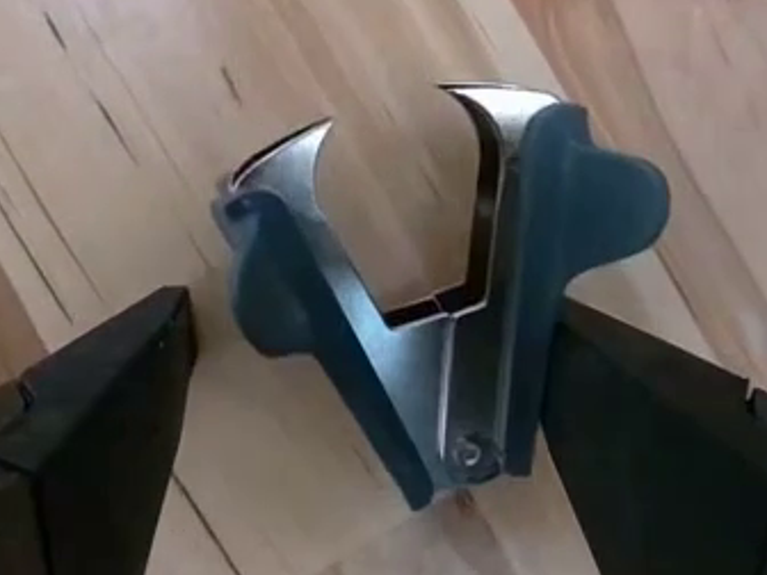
The distance from the gripper fingertips to the blue staple remover @ (x=441, y=322) is what? Reply in plain English.
roughly 17 millimetres
